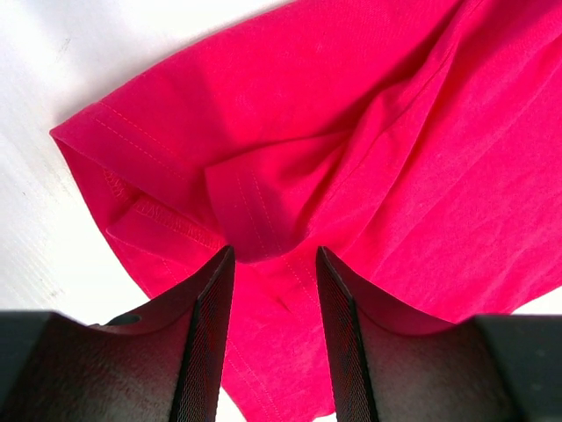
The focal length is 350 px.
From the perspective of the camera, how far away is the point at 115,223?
0.148 metres

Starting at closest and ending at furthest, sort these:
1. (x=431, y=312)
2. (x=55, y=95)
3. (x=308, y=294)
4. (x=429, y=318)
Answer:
(x=429, y=318), (x=55, y=95), (x=308, y=294), (x=431, y=312)

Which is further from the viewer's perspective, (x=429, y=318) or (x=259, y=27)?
(x=259, y=27)

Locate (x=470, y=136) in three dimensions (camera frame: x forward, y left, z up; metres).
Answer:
(0.175, -0.097, 0.039)

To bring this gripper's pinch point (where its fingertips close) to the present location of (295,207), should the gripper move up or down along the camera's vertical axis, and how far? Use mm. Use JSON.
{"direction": "up", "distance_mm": 21}

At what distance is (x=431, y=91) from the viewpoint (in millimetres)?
155

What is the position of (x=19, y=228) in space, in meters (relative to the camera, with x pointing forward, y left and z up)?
(0.148, 0.114, -0.007)

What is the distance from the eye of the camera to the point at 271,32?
5.55 inches

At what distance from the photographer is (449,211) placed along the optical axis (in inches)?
8.75

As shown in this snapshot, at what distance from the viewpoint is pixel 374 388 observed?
0.063m

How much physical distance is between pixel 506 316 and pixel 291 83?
0.443 ft

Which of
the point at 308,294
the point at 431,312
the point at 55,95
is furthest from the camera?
the point at 431,312

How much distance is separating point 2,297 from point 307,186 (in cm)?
14.9

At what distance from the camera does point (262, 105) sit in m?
0.151

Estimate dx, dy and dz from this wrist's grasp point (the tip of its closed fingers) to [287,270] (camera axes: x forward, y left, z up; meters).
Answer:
(0.029, -0.006, -0.011)

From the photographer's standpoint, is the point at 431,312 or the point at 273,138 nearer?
the point at 273,138

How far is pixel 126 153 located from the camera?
13.4 cm

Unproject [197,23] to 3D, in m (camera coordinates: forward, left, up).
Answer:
(0.139, 0.035, 0.077)

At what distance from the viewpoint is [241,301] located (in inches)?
7.78

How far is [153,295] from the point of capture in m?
0.179

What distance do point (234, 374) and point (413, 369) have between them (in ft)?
0.634

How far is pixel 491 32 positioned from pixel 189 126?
14.2 centimetres

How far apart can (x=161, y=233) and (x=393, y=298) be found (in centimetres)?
11.0

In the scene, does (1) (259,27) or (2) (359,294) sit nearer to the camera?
(2) (359,294)

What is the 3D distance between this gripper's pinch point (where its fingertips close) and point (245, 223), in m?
0.019

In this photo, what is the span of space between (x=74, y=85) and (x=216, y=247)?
9.4 centimetres

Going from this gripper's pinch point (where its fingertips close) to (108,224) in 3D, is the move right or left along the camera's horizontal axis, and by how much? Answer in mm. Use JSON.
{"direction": "left", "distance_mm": 76}
